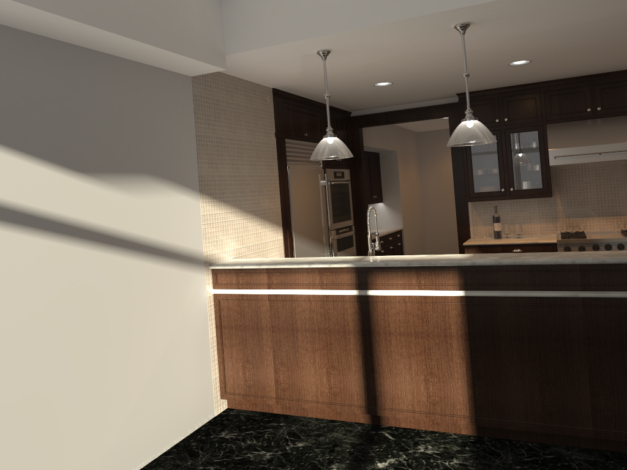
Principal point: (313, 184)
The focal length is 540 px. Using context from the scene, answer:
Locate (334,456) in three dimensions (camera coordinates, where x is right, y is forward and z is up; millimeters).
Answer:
(122, 3206, -1616)

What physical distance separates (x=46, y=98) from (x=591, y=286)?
122 inches

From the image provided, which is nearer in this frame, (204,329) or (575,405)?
(575,405)

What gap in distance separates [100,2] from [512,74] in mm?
3967

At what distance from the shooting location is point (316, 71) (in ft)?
14.9

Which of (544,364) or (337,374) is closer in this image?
(544,364)

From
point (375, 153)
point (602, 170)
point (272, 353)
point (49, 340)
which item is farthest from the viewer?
point (375, 153)

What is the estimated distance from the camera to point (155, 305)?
345cm

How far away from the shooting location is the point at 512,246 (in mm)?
5704

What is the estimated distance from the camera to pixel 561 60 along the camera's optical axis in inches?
190

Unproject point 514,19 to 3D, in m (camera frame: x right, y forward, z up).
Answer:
(1.30, 3.49, 1.06)

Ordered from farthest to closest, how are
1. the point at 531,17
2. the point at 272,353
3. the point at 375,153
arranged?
the point at 375,153
the point at 272,353
the point at 531,17

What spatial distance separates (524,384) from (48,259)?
2722mm

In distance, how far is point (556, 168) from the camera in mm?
6073

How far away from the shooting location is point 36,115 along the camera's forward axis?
2755 millimetres

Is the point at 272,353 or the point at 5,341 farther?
the point at 272,353

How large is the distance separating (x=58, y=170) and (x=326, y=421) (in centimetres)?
238

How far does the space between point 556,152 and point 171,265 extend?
4.02 metres

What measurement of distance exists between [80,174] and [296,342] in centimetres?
181

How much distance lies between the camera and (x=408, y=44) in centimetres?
393

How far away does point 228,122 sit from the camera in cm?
439

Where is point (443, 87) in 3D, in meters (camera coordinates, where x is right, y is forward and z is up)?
(1.37, 5.74, 1.03)

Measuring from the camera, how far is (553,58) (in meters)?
4.74
